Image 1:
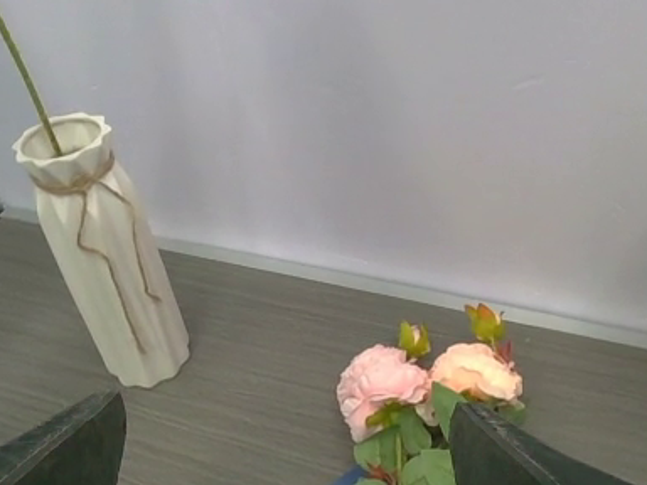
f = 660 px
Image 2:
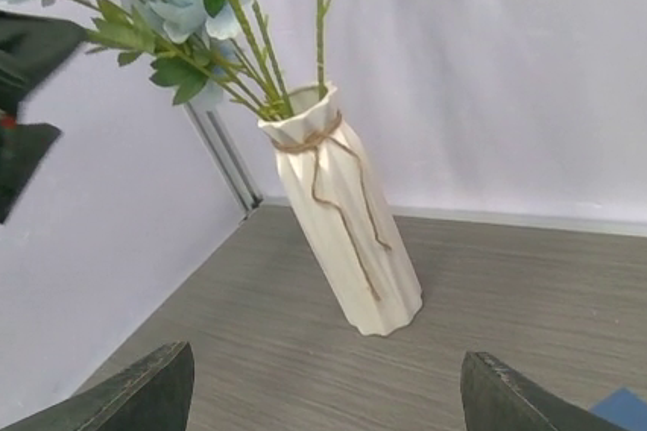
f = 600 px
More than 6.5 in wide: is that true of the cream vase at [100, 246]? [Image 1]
no

